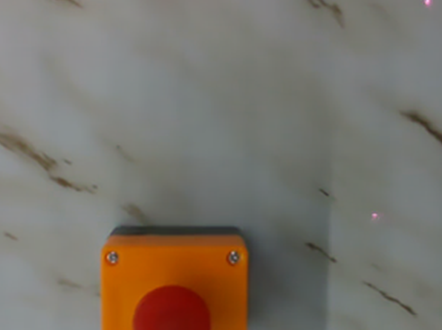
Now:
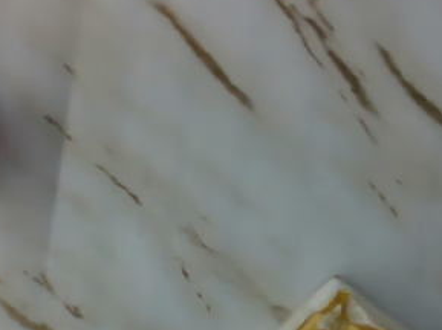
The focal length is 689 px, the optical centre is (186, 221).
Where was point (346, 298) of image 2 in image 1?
out of view
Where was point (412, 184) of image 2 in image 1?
out of view
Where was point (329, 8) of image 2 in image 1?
out of view
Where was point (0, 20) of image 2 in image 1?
[251, 157]
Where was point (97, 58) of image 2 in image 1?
[353, 178]
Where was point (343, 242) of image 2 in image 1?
out of view
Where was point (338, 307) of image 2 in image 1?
out of view
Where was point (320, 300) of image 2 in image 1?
out of view
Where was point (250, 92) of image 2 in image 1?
out of view
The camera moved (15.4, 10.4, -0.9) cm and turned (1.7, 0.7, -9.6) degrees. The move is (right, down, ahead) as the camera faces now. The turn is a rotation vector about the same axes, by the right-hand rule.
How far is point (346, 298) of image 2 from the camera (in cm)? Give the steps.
Match in image 1: out of view, so can't triangulate
Depth ~ 41.8 cm
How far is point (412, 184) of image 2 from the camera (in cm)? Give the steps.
Match in image 1: out of view, so can't triangulate
Depth ~ 43.7 cm
